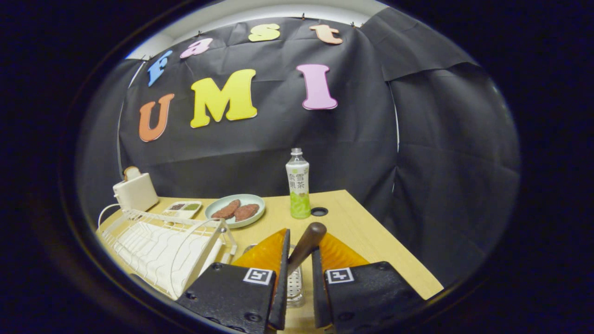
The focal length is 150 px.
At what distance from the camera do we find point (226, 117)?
0.574 meters

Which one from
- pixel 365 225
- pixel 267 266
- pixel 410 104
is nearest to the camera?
pixel 267 266

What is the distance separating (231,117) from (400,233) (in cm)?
110.7

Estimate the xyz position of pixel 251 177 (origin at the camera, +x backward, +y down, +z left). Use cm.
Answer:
(-64.4, 3.2, 22.3)

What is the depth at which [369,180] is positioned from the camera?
0.709 metres

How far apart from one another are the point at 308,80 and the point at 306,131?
0.964ft

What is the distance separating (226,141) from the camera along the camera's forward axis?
596mm

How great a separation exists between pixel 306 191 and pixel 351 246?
195mm

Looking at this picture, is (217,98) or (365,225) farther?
(217,98)

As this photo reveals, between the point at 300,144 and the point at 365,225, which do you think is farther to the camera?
the point at 300,144

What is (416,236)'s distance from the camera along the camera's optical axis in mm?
502

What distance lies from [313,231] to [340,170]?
62.5cm

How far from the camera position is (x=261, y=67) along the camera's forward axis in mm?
535

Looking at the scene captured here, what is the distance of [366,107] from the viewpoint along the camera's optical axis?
24.95 inches

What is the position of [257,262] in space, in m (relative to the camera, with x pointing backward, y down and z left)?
(-0.080, 0.071, 0.030)

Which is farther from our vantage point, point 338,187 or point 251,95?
point 338,187

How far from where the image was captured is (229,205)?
0.454m

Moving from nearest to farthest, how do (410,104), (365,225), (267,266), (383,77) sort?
1. (267,266)
2. (365,225)
3. (410,104)
4. (383,77)

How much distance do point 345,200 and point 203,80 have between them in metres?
0.920

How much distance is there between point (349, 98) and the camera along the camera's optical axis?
0.620 m

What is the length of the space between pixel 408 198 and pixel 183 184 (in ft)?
3.808

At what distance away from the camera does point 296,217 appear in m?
0.401

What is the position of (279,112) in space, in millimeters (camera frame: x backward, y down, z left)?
(-600, -295, 94)
